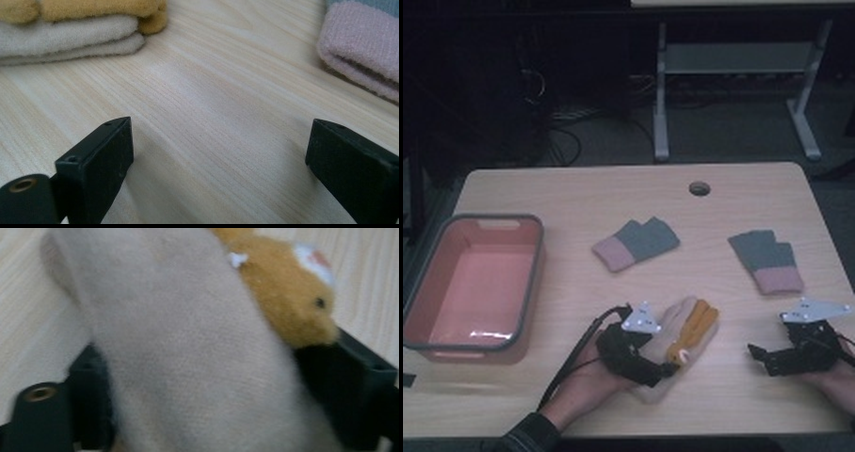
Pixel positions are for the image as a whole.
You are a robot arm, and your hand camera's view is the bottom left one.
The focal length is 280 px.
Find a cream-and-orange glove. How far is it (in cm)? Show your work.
Position in the image: (191, 334)
Edge pixels: (113, 395), (250, 296)
Apparent span = sqrt((250 - 113)^2 + (395 - 296)^2) = 169 px
Physical span: about 4.6 cm
Distance = focal length * physical span / apparent span = 280 * 4.6 / 169 = 7.6 cm
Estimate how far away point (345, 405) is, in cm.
7.6
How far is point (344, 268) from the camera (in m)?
0.146
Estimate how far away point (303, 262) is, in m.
0.080
